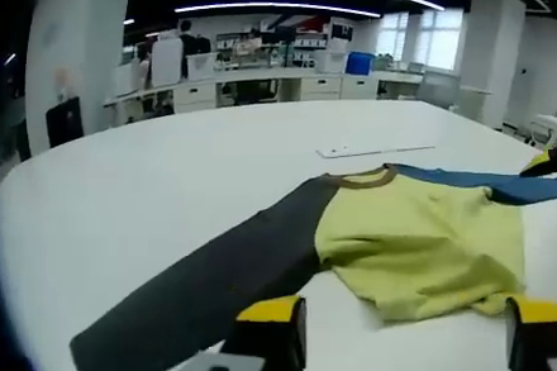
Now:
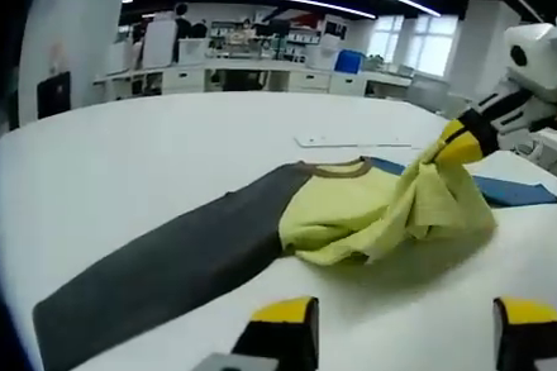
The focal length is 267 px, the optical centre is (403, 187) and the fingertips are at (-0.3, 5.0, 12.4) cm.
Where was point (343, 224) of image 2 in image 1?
[375, 235]
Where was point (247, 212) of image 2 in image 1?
[282, 229]
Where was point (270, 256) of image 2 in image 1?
[309, 272]
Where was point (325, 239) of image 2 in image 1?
[359, 252]
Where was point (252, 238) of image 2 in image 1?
[290, 255]
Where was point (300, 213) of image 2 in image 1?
[332, 227]
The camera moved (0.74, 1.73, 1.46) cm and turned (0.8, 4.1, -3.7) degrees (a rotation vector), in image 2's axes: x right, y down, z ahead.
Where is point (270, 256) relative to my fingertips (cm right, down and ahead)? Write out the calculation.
In image 1: (309, 272)
Lens distortion: too large to triangulate
Depth ≈ 23.0 cm
Right of the camera ≈ -12.9 cm
Down from the camera ≈ 6.6 cm
Offset = (right, down, depth) - fingertips = (-12.9, 6.6, 23.0) - (-0.3, 5.0, 12.4) = (-12.6, 1.6, 10.6) cm
Between the fingers? no
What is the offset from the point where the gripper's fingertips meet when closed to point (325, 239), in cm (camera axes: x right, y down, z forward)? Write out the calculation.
In image 1: (359, 252)
Lens distortion: small
Corrected for the turn = (359, 252) rotated by (-0.8, -4.1, 3.7) degrees = (335, 253)
Parallax in y = 253 - 239 = 14 px
Pixels from centre = 253 - 187 = 66 px
Depth = (focal length * move down - pixels from centre * move ahead) / parallax = (267 * 1.73 - 66 * 1.46) / 14 = (461.91 - 96.36) / 14 = 365.55 / 14 = 26.1 cm
Right of the camera ≈ -7.9 cm
Down from the camera ≈ 5.3 cm
Offset = (right, down, depth) - fingertips = (-7.9, 5.3, 26.1) - (-0.3, 5.0, 12.4) = (-7.6, 0.3, 13.7) cm
Between the fingers? no
